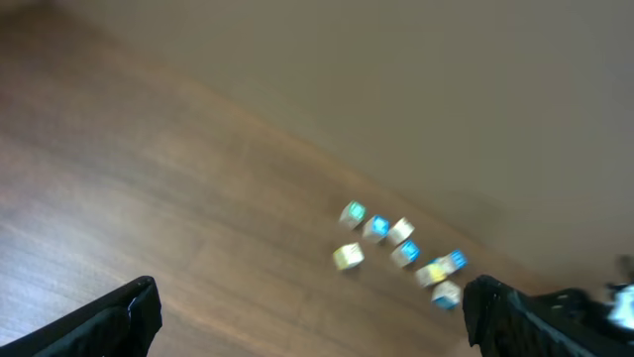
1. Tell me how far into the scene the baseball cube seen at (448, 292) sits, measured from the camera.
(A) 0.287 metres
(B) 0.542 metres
B
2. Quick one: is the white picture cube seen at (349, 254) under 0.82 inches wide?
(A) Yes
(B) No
B
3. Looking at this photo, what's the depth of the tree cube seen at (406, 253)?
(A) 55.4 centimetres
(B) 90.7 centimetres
A
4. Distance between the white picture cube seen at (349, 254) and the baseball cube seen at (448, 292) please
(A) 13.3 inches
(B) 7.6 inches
B
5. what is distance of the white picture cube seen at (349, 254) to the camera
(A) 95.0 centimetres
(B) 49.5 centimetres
B
